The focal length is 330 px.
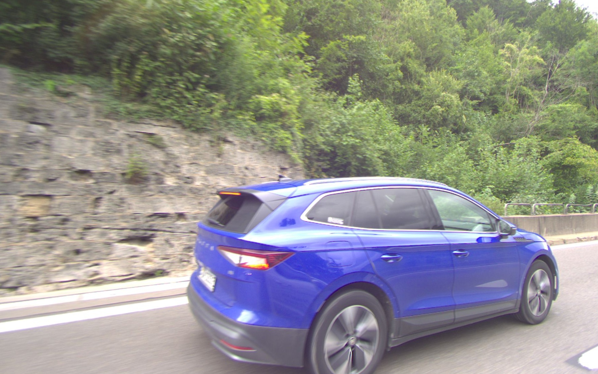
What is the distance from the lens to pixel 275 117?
25.8 ft

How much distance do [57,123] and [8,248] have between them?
207 cm

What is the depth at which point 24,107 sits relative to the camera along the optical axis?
538 centimetres

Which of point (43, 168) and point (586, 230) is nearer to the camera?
point (43, 168)

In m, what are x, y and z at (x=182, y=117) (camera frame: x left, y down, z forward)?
(2.35, -1.36, 6.64)

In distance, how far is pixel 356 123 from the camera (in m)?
10.4

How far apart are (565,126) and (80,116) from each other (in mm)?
43705

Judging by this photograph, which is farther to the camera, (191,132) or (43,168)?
(191,132)

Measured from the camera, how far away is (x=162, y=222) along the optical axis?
200 cm

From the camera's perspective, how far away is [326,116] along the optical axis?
428 inches

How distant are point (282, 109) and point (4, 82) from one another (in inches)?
203

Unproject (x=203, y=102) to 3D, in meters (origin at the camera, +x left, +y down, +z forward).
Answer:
(2.07, -1.76, 7.10)

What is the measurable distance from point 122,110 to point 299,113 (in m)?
4.27

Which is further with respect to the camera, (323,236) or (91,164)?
(91,164)

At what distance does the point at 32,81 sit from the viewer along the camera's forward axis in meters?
5.77

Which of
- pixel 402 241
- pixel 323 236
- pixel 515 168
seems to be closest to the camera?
pixel 323 236

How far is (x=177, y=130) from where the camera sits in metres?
6.56

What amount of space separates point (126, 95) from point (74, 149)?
1.42 metres

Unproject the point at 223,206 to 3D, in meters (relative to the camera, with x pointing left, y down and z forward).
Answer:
(0.51, 0.13, 2.21)

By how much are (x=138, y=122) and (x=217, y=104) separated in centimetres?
164

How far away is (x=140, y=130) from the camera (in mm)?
6163

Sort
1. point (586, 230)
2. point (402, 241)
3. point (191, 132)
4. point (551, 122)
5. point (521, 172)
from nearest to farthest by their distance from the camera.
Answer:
point (402, 241) → point (191, 132) → point (586, 230) → point (521, 172) → point (551, 122)

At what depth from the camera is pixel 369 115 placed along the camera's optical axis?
12931 millimetres
